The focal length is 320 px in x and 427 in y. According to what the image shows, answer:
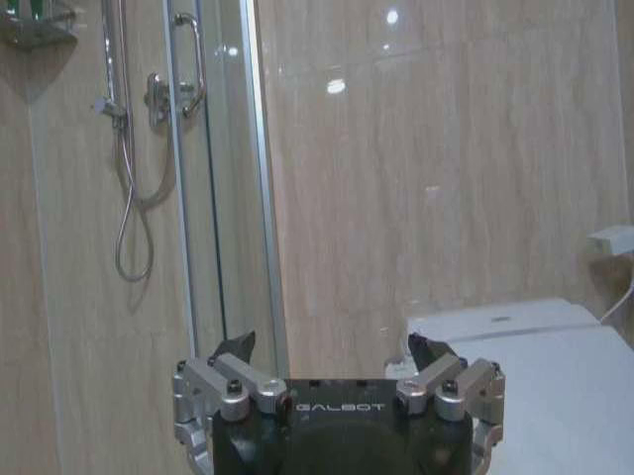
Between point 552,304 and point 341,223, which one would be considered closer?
point 552,304

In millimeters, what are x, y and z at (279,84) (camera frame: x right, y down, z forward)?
(-129, -400, 1089)

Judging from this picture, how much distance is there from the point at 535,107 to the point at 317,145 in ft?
2.19

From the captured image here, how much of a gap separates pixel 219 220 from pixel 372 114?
59.2cm

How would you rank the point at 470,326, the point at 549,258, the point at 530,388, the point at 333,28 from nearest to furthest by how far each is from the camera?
the point at 530,388, the point at 470,326, the point at 549,258, the point at 333,28

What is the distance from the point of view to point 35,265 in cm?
118.3

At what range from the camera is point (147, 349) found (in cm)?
111.9

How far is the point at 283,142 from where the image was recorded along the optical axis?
1.09 metres

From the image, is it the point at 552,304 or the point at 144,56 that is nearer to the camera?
the point at 552,304

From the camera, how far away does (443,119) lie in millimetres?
1004

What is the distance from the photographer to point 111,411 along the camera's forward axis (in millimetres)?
1134

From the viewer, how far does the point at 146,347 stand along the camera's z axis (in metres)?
1.12

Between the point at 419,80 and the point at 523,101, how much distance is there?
31.1 cm

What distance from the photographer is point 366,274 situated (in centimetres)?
102.4

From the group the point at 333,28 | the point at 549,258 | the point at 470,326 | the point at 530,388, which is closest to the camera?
the point at 530,388

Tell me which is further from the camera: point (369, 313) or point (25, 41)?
point (25, 41)

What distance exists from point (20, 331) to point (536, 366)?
1531 mm

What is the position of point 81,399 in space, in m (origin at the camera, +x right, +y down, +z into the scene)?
(-0.845, 0.422, 1.155)

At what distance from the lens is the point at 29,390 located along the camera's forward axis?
3.725 feet

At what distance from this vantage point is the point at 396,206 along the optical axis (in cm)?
102.0

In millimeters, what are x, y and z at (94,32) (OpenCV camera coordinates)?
(-821, -582, 1185)

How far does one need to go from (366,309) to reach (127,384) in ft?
2.80

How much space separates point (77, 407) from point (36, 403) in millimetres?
145
